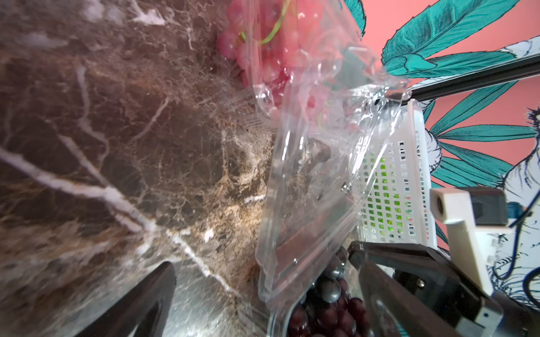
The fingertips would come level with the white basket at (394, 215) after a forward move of 17 centimeters.
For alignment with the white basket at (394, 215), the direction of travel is right.
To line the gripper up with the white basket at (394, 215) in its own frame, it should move 21 centimeters to the right and 12 centimeters down.
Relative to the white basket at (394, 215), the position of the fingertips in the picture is lower.
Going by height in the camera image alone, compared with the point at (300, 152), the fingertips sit lower.
